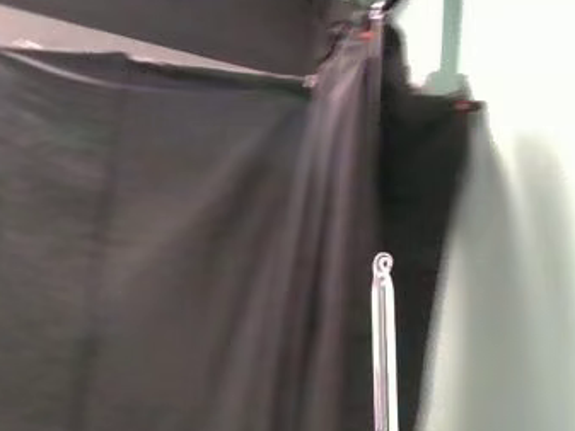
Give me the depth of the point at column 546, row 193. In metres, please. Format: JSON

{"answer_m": 1.14}

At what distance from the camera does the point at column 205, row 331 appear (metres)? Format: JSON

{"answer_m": 1.25}

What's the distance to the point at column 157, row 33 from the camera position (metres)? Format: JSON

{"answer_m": 3.23}

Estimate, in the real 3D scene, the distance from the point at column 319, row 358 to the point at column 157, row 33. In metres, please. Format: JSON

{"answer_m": 2.55}

